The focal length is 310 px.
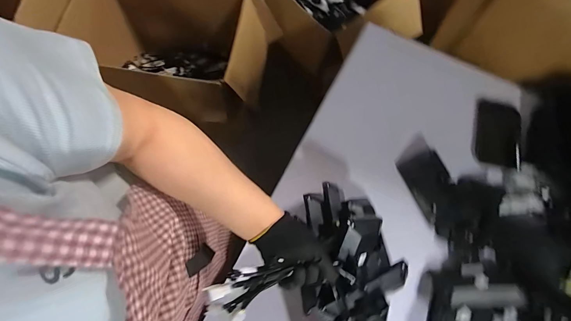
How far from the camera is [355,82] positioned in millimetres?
744

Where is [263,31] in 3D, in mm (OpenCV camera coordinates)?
(-95, -544, 1292)

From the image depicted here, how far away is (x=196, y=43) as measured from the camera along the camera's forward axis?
4.908 ft

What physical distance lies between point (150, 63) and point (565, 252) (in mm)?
1734

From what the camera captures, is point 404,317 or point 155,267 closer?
point 155,267

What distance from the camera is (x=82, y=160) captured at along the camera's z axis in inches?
8.99

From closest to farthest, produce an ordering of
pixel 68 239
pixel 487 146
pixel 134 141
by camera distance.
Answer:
pixel 68 239 < pixel 134 141 < pixel 487 146

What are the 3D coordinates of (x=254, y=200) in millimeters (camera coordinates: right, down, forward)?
(-40, 52, 396)

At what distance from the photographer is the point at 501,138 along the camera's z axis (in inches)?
27.56

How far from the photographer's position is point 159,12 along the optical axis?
54.97 inches

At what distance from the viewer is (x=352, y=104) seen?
0.755 meters

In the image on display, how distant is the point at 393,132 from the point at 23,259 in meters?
0.717

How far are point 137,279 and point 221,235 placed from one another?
37.5cm

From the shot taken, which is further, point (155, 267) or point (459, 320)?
point (459, 320)

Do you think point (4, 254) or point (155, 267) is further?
point (155, 267)

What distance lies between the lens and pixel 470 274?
572 mm

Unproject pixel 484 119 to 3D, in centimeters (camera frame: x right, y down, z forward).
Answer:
(46.3, -9.5, 71.2)

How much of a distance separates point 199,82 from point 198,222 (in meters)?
0.685

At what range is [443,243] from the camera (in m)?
0.639

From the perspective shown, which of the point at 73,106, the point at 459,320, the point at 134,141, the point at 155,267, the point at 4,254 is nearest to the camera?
the point at 4,254

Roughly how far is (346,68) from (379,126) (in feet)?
0.534

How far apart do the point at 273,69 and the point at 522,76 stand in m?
0.933

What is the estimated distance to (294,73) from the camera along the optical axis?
1380mm
